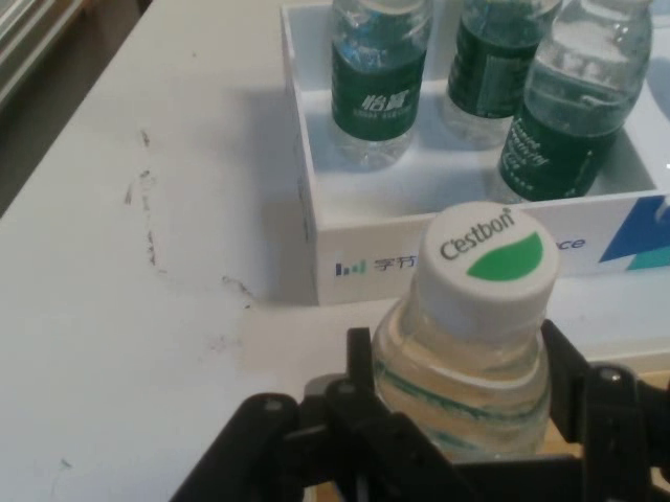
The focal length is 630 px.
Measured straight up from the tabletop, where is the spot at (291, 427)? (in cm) 20.6cm
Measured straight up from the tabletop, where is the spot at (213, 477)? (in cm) 22.2cm
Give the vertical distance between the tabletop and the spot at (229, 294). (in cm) 0.0cm
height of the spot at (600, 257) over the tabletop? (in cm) 1.9cm
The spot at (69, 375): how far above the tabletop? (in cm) 0.0cm
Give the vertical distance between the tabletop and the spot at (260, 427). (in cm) 21.2cm
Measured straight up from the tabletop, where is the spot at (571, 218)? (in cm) 6.2cm
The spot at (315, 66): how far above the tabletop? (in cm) 2.5cm
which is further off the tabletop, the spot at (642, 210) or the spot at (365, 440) the spot at (365, 440)
